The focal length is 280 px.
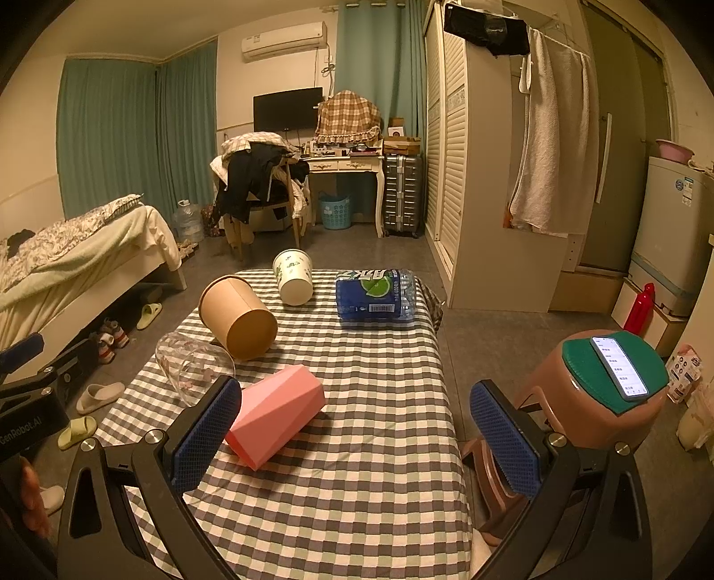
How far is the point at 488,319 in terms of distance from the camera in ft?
4.252

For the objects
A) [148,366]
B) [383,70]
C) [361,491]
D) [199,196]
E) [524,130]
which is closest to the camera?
[361,491]

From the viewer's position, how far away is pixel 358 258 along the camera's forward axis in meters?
1.978

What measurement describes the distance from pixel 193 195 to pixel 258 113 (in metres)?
1.374

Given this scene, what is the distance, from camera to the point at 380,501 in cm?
17.6

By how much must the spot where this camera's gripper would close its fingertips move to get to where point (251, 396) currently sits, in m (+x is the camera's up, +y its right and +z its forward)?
(-0.045, -0.090, 0.079)

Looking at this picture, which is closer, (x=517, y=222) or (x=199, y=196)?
(x=517, y=222)

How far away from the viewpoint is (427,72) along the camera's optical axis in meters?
1.845

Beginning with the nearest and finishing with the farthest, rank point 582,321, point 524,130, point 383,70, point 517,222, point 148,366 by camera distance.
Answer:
point 148,366
point 524,130
point 517,222
point 582,321
point 383,70

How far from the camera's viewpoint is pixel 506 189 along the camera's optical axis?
1030 mm

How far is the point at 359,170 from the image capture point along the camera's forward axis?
6.961ft

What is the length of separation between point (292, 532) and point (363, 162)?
236.1cm

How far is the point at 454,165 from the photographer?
1449 mm

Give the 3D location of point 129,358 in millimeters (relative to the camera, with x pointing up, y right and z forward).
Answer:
(-294, -1135, 997)

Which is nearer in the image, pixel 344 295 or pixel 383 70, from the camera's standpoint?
pixel 344 295

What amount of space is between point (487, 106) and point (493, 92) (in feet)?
0.275

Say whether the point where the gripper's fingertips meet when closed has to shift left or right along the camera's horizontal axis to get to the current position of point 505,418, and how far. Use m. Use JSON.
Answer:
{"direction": "right", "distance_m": 0.049}

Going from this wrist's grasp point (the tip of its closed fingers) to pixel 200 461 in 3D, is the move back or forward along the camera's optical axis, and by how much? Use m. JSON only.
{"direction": "back", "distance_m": 0.063}

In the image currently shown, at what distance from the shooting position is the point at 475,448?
60.9 cm

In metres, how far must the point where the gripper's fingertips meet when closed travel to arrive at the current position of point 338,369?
0.196

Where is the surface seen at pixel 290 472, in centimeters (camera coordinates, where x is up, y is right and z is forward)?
(-15.1, -5.9, 20.2)

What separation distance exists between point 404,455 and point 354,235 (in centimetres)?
232.0

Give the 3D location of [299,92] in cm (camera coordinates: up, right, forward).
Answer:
(205.7, -57.1, 211.5)

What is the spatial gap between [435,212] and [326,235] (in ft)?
3.263

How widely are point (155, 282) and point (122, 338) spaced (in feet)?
2.101

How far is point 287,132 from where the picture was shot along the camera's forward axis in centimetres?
236.0

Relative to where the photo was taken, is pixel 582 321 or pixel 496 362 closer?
pixel 496 362
